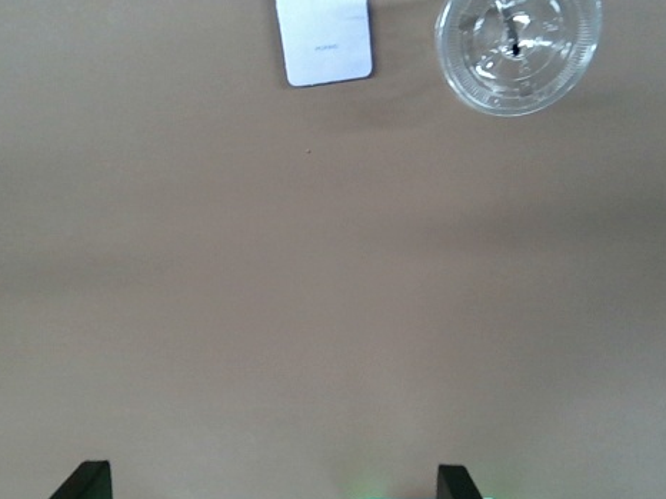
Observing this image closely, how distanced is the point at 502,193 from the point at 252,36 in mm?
273

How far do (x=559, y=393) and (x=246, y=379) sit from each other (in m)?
0.36

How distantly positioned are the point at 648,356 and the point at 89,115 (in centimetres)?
63.3

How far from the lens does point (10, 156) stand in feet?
1.75

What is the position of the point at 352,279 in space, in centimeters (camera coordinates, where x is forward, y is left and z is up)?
(58.0, -2.0, -3.2)

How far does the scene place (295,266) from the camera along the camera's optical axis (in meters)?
0.57

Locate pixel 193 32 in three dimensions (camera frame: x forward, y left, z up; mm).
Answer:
(486, 122, 189)

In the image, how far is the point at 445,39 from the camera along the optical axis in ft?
1.17

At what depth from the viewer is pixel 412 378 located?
63.0 centimetres

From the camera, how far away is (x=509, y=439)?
66.3 cm

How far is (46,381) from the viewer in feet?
2.11

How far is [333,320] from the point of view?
601 millimetres

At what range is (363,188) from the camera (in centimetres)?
54.0

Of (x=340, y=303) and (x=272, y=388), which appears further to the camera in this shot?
(x=272, y=388)

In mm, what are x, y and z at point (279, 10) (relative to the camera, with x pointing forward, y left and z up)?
(471, 45, 200)

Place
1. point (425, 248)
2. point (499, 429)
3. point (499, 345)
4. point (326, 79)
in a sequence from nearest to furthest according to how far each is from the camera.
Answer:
point (326, 79), point (425, 248), point (499, 345), point (499, 429)

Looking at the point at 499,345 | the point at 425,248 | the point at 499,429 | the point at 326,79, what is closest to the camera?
the point at 326,79

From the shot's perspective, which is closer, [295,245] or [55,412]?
[295,245]

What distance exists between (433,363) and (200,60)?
0.40m

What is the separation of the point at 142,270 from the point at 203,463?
27.9 cm

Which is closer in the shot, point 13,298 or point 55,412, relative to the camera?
point 13,298

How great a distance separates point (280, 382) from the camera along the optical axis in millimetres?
636

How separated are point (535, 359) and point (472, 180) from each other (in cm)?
22.4
